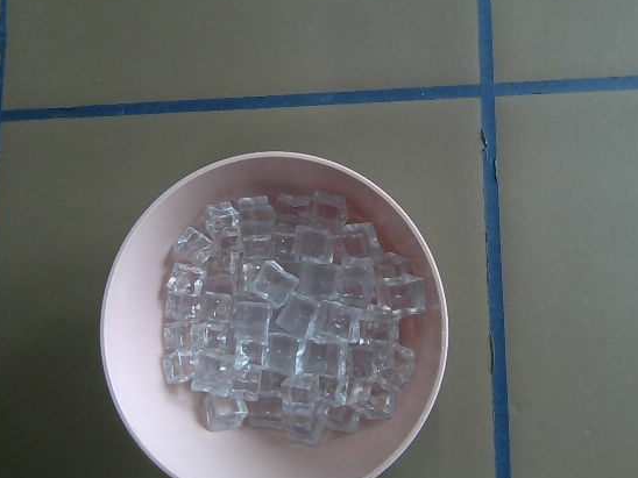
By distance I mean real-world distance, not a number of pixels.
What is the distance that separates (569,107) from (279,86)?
0.719 feet

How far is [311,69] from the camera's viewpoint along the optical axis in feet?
1.382

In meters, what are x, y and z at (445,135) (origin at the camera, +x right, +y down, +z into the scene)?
(0.095, -0.078, 0.401)

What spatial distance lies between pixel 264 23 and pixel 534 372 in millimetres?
335

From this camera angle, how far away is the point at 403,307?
13.40 inches

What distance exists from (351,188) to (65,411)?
0.948 feet

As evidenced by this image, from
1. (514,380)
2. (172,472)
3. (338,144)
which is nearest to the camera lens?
(172,472)

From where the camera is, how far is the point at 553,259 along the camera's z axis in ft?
1.254

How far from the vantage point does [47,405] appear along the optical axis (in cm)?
42.9

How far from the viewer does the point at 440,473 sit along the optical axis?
380mm

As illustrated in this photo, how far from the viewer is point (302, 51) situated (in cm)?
42.4

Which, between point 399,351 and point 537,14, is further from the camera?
point 537,14

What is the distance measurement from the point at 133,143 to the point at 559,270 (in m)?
0.342

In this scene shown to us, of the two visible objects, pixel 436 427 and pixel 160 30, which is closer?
pixel 436 427

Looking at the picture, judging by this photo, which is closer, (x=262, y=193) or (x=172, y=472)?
(x=172, y=472)

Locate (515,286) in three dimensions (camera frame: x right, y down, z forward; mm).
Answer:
(141, 34, 384)

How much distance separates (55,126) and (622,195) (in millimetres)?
446

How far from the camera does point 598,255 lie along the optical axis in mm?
378

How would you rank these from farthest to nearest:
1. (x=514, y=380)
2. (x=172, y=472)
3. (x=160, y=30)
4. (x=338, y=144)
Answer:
(x=160, y=30) → (x=338, y=144) → (x=514, y=380) → (x=172, y=472)

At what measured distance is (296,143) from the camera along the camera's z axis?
418 millimetres

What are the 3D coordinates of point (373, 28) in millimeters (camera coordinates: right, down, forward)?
(42, -165, 417)

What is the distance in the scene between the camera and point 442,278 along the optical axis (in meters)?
0.392

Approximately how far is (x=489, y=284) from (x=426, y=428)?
11.2 cm
